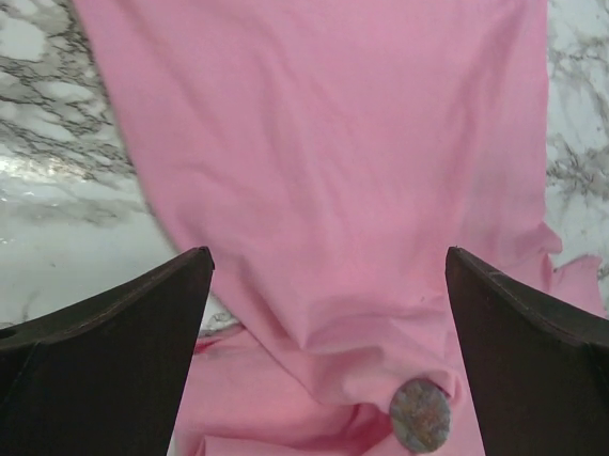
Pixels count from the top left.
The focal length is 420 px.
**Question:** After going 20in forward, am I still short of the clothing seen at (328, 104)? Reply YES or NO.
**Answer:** NO

